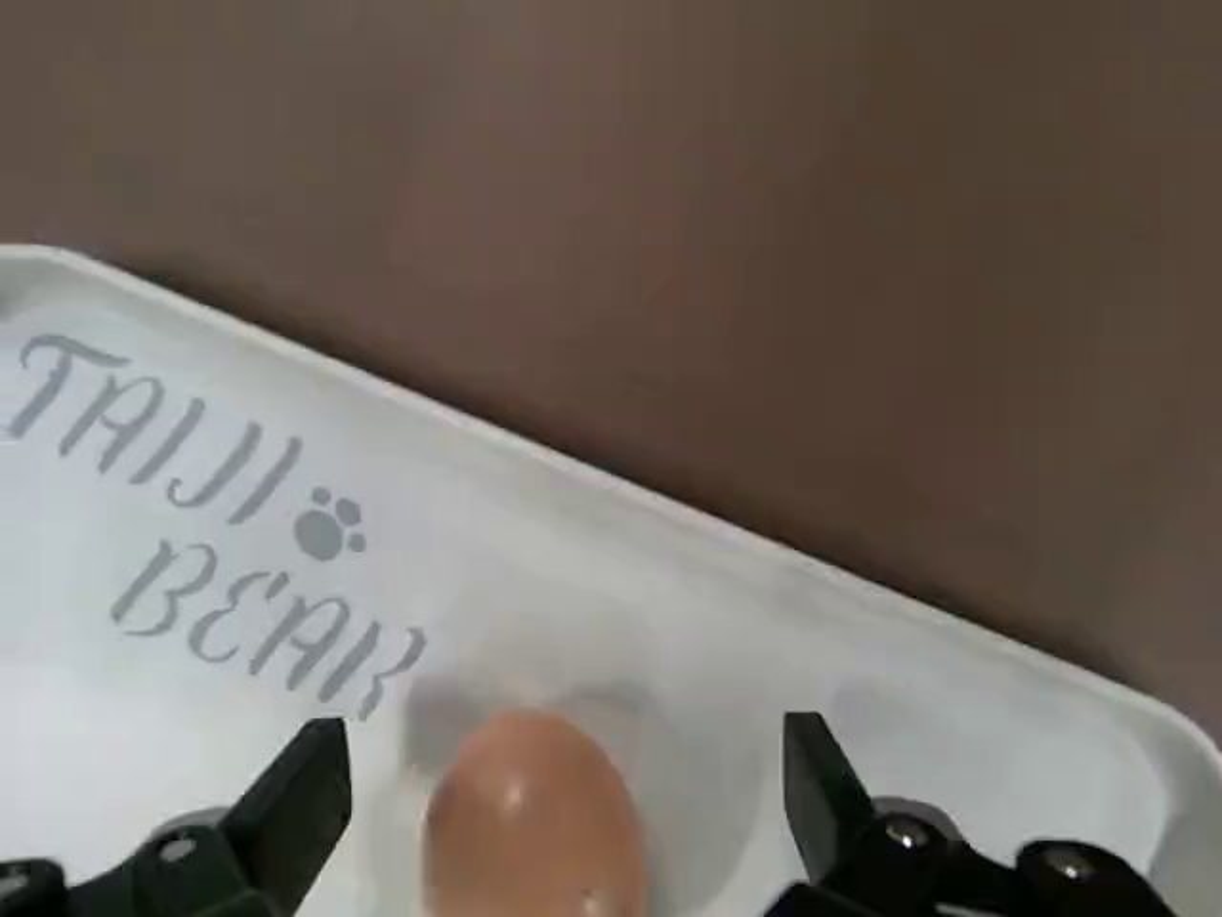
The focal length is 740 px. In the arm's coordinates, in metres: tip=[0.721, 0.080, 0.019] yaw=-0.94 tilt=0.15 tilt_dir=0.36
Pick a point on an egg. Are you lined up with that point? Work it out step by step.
Egg: at (531, 830)
Where the gripper would land: (572, 720)
Offset right in the picture ≈ -0.008 m
Offset up in the picture ≈ -0.014 m
Picture right, in the arm's axes = (cos(yaw), sin(yaw)) = (cos(-0.94), sin(-0.94)) = (0.590, -0.808)
Picture up, in the arm's axes = (-sin(yaw), cos(yaw)) = (0.808, 0.590)
Move = offset right × picture right + offset up × picture up = -0.008 × (0.590, -0.808) + (-0.014) × (0.808, 0.590) = (-0.016, -0.002) m
Target = tip + move = (0.721, 0.080) + (-0.016, -0.002) = (0.705, 0.078) m
Length of the move = √((-0.016)² + (-0.002)²) = 0.016 m
Lined up (within 0.02 m)? 0.016 < 0.02, so yes
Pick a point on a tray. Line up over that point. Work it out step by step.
Tray: at (260, 539)
Where the gripper would land: (572, 720)
Offset right in the picture ≈ -0.069 m
Offset up in the picture ≈ 0.038 m
Picture right, in the arm's axes = (cos(yaw), sin(yaw)) = (cos(-0.94), sin(-0.94)) = (0.590, -0.808)
Picture up, in the arm's axes = (-sin(yaw), cos(yaw)) = (0.808, 0.590)
Move = offset right × picture right + offset up × picture up = -0.069 × (0.590, -0.808) + 0.038 × (0.808, 0.590) = (-0.010, 0.078) m
Target = tip + move = (0.721, 0.080) + (-0.010, 0.078) = (0.711, 0.158) m
Length of the move = √((-0.010)² + 0.078²) = 0.079 m
Already lined up (within 0.02 m)? 0.079 ≥ 0.02, so no
